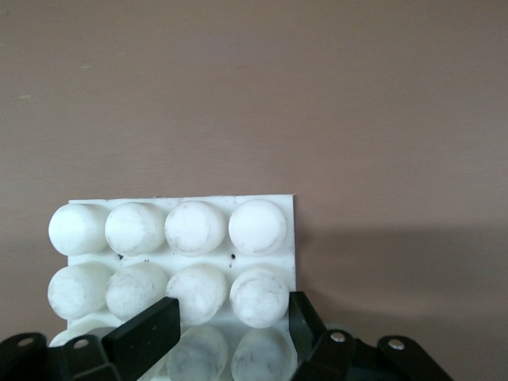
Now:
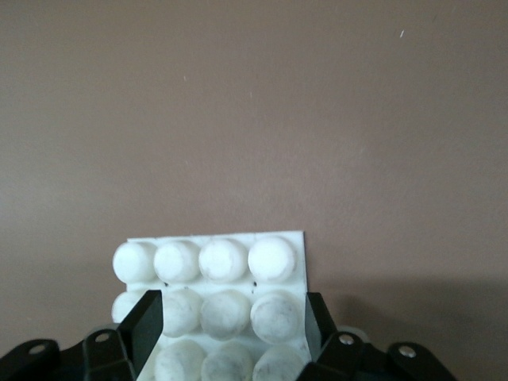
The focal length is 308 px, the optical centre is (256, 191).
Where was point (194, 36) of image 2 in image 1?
out of view
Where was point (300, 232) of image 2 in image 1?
moved
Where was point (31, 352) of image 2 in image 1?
on the gripper
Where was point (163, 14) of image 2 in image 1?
out of view
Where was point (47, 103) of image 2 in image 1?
out of view
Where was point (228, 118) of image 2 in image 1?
out of view
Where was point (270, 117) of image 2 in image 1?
out of view
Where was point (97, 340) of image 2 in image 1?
on the gripper
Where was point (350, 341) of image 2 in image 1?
on the gripper
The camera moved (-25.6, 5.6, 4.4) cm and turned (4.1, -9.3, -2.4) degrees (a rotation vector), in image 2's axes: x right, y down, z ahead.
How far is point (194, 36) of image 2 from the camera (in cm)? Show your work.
Same point in image 1: out of view, so can't triangulate
Depth ~ 23.7 cm
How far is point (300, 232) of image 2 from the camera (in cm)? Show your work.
Same point in image 1: it moved, so can't triangulate
Depth ~ 18.8 cm
